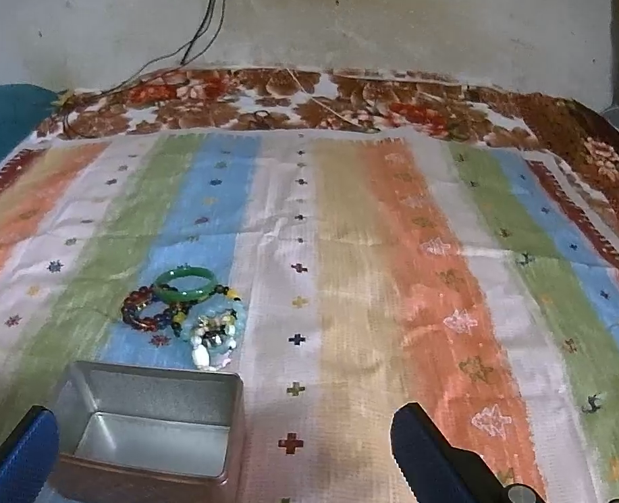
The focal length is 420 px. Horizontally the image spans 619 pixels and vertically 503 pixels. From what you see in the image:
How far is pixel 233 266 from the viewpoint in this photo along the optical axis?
1.619 ft

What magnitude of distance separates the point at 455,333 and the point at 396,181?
35.3cm

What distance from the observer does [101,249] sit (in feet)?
1.696

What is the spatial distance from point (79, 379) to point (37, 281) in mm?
245

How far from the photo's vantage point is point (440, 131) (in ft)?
2.951

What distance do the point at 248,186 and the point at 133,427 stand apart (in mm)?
441

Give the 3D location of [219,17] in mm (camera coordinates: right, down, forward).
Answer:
(-210, -636, 976)

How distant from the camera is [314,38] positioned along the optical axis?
101.7 cm

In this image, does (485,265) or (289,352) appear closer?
(289,352)

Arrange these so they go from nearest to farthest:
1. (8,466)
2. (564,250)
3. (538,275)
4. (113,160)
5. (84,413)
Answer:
(8,466)
(84,413)
(538,275)
(564,250)
(113,160)

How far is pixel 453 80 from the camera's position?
106.3 cm

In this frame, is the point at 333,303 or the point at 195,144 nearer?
the point at 333,303

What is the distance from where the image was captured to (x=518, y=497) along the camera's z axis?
0.220ft

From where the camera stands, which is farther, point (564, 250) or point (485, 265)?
point (564, 250)

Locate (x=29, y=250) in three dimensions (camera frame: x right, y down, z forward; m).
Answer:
(-0.402, -0.011, 0.505)

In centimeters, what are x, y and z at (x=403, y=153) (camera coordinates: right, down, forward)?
(19.1, -19.6, 80.5)

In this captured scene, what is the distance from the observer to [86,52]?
0.999 meters

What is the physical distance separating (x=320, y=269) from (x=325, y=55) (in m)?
0.782

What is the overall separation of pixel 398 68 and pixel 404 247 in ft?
2.397

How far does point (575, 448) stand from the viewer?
0.305m

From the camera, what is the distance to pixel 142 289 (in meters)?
0.455

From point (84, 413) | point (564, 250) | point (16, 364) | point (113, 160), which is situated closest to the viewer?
point (84, 413)

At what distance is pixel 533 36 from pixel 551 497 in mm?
1170
